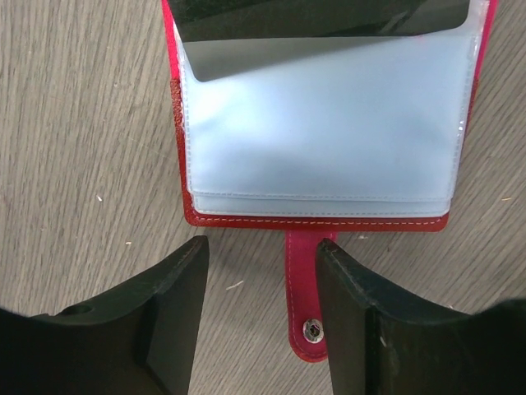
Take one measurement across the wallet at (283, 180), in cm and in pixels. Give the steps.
Real size: about 9.8 cm
Opposite edges: (181, 180), (455, 180)
Size in pixels = 455 - 181 = 274 px
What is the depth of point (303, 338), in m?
0.143
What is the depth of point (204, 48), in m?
0.109
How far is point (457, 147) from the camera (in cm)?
11.9
